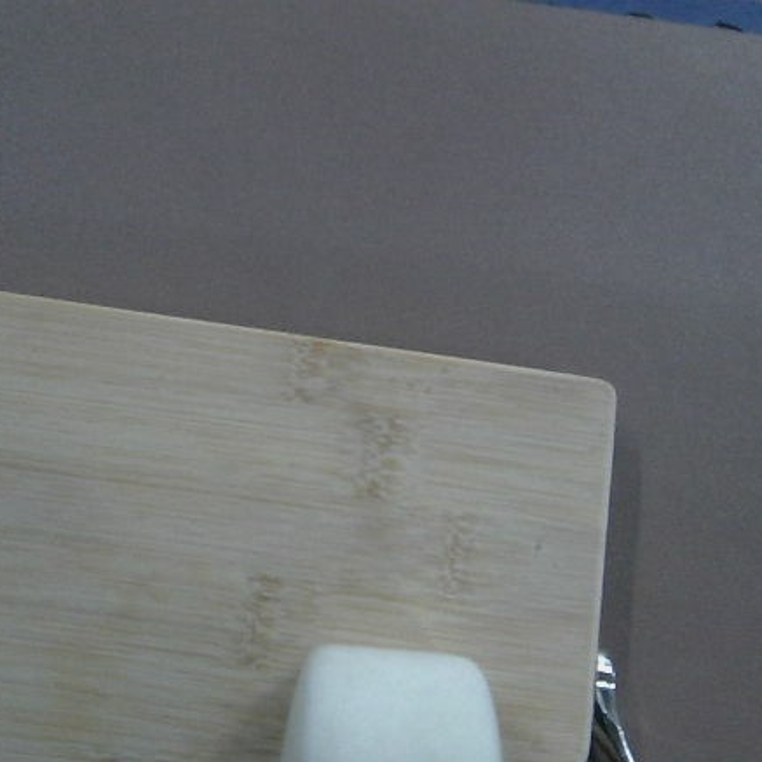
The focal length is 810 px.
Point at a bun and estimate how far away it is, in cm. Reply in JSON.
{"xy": [387, 740], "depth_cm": 13.6}
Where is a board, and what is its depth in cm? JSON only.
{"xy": [114, 523], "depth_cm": 17.3}
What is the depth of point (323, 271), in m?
0.201
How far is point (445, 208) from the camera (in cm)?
20.5
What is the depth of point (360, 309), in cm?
19.9
